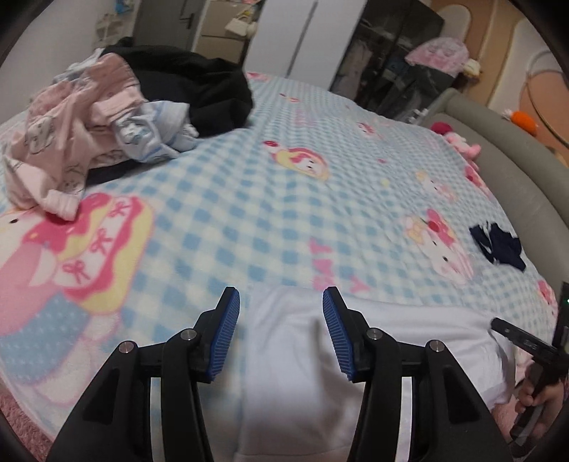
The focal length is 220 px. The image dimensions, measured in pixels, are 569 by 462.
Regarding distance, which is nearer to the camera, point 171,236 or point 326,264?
point 171,236

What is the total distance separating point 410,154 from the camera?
0.693 metres

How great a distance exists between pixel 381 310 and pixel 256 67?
78.39 inches

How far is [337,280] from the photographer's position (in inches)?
7.74

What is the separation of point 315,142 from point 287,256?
0.352 meters

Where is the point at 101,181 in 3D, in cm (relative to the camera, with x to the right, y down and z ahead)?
(-20.3, -6.2, 18.5)

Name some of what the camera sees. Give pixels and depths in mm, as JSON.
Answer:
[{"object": "blue-checked cartoon blanket", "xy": [249, 213], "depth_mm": 217}, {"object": "white garment", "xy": [302, 373], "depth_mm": 120}]

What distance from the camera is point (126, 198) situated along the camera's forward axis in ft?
0.547

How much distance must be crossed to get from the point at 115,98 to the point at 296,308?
0.951 ft

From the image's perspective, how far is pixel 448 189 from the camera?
21.12 inches

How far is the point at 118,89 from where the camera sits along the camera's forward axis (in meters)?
0.161

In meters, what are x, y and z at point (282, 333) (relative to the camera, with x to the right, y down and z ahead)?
(0.003, 0.067, 0.140)

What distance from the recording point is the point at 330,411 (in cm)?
10.4

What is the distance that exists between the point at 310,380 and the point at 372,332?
2.78 inches

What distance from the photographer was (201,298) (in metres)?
0.140

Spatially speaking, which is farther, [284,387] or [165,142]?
[165,142]

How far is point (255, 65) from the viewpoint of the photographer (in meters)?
1.441

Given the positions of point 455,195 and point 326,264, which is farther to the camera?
point 455,195
